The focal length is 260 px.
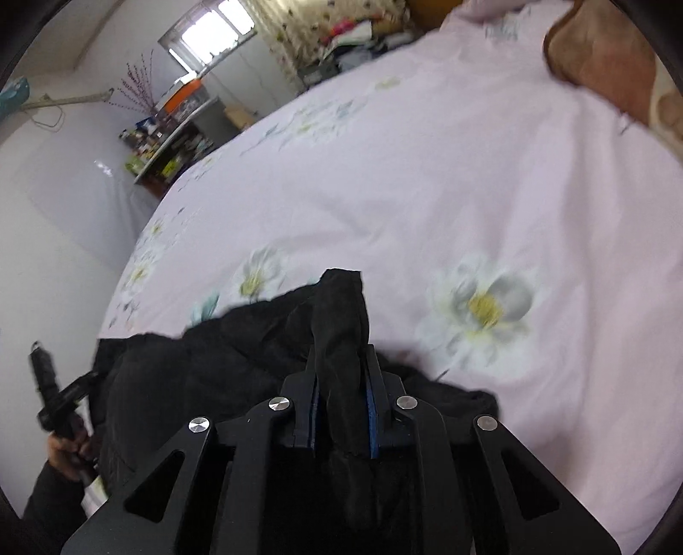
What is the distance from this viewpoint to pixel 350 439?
0.268ft

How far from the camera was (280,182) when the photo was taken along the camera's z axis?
1.478 feet

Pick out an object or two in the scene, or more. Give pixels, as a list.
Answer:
- black garment [205,363]

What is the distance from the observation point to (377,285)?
244 mm

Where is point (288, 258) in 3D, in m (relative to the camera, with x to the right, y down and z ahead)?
(-0.064, -0.035, 0.328)

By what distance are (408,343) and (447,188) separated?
17.2 cm

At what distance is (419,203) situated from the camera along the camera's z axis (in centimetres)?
26.4

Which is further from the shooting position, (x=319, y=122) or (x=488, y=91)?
(x=319, y=122)

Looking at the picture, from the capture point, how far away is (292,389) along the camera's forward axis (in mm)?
89

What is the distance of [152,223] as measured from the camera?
31.38 inches

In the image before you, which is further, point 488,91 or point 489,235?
point 488,91

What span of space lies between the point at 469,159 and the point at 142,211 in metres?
1.943

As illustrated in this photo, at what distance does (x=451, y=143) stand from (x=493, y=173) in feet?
0.276

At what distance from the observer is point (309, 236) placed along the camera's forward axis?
0.329m

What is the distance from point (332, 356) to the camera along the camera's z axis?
0.334 feet

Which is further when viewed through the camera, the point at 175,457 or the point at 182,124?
the point at 182,124

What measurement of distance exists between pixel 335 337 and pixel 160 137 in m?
2.145

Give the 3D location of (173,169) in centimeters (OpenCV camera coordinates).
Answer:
(-115.0, -80.9, 142.5)
